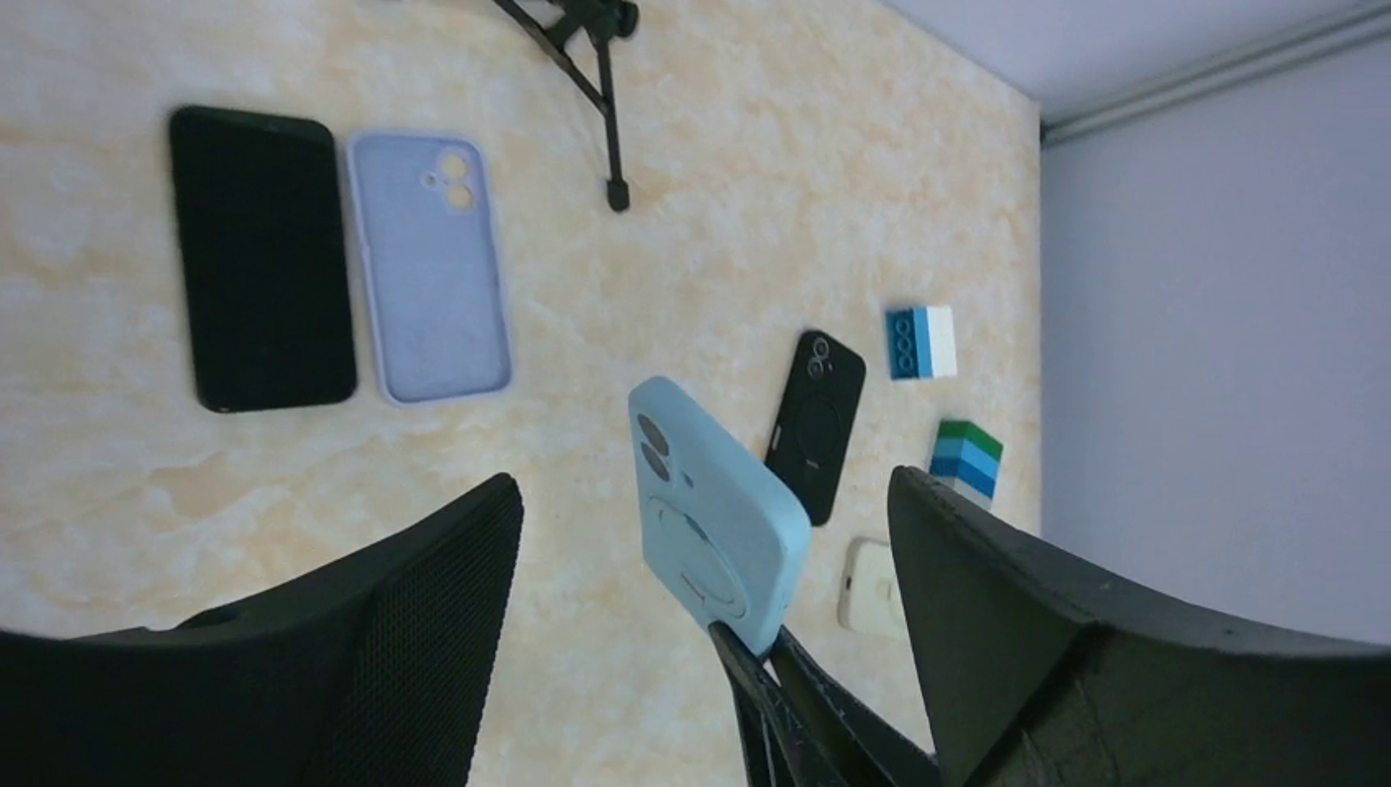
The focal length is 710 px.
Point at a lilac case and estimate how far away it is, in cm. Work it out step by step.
Location: (422, 205)
Endpoints: (412, 133), (449, 399)
Apparent size = sqrt((449 - 412)^2 + (399 - 133)^2) = 269 px
True size: about 15.2 cm
Depth = focal length * true size / apparent size = 710 * 15.2 / 269 = 40.1 cm
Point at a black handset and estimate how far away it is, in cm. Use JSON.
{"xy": [809, 443], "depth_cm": 56.6}
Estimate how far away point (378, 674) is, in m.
0.08
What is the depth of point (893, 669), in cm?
63.0
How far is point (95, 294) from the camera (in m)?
0.32
